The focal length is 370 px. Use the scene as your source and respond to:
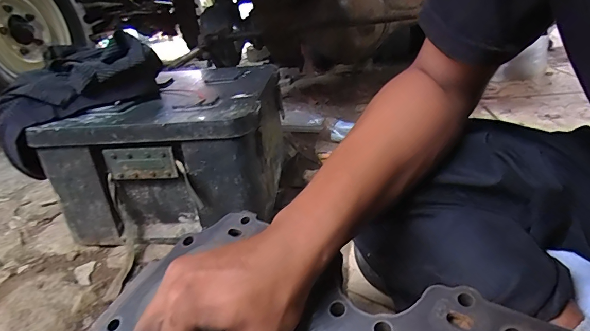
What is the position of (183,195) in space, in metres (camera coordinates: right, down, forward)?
(-0.189, 0.050, 0.620)

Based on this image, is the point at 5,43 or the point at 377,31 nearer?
the point at 377,31

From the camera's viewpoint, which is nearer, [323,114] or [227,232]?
[227,232]

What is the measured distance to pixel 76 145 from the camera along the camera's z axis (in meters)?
0.560

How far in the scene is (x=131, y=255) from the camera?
2.027ft

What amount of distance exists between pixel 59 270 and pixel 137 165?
22.8 centimetres

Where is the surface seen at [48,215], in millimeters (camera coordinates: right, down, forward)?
(-550, 112, 819)

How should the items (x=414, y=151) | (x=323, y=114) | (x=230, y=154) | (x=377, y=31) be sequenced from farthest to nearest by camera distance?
1. (x=323, y=114)
2. (x=377, y=31)
3. (x=230, y=154)
4. (x=414, y=151)

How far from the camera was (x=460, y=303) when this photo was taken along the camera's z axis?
0.259 metres

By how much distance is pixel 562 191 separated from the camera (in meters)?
0.343

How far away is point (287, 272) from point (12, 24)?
1507 millimetres

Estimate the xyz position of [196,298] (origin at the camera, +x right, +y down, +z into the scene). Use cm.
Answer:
(-6.1, 8.3, 22.9)

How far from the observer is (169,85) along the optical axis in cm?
78.6

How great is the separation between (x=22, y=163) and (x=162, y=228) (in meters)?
0.242

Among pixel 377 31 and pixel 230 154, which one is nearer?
pixel 230 154

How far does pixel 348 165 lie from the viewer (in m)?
0.305

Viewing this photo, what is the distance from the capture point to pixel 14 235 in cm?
74.6

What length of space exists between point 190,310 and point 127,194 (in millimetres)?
461

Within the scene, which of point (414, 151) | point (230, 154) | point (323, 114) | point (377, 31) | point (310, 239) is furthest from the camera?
point (323, 114)

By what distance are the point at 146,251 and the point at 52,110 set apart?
275 millimetres

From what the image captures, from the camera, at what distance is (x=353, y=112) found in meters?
1.283

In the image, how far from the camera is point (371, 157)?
31.5 centimetres

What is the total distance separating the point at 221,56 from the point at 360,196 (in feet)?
3.134
